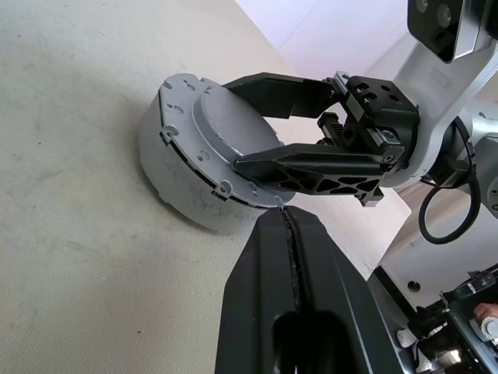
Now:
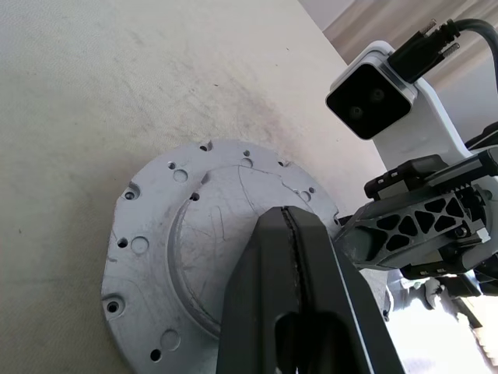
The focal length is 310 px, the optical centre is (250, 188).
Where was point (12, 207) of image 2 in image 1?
[85, 110]
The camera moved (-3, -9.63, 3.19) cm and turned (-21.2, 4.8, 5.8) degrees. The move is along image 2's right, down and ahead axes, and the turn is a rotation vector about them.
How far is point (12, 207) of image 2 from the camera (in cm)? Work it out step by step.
Same point in image 1: (85, 110)
Lens distortion: too large to triangulate
Depth ≈ 10.3 cm
